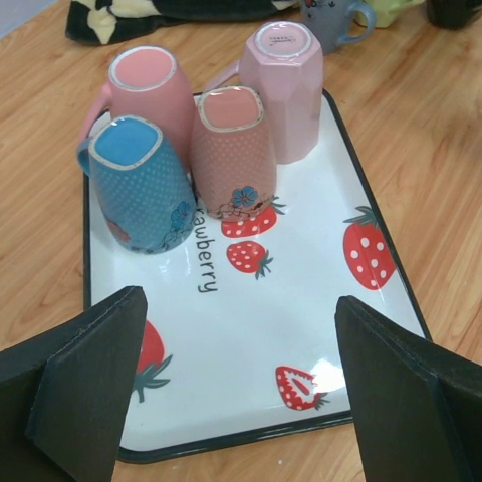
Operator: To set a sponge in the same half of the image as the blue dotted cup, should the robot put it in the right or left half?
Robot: left
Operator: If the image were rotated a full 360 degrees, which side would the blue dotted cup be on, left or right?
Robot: left
